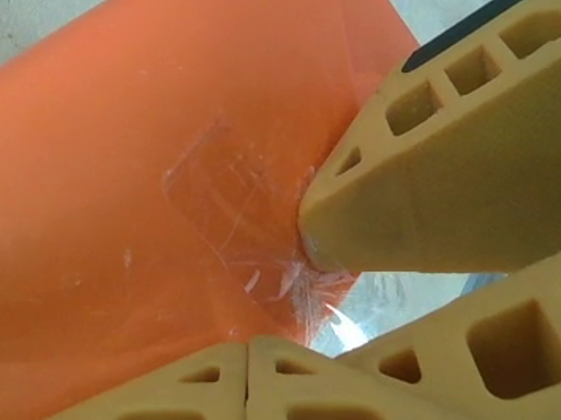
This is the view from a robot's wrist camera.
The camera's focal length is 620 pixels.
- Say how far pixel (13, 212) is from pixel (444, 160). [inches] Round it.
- 3 inches
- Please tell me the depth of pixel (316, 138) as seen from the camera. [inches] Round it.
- 4 inches
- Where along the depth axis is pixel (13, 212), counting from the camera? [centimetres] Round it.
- 8 centimetres
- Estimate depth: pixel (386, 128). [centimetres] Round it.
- 11 centimetres
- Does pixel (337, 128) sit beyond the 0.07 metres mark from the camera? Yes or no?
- yes
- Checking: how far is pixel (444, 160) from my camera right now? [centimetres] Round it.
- 11 centimetres
